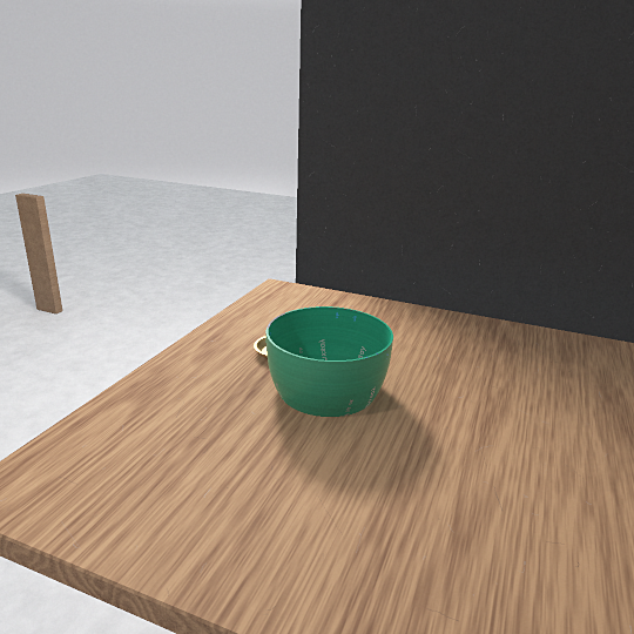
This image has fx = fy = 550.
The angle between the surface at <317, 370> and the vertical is 1°.
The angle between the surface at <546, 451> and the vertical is 90°.
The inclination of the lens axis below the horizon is 24°.
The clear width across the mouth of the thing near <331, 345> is 15.5 cm.
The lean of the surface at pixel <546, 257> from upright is 0°.
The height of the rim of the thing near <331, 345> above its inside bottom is 8.1 cm.
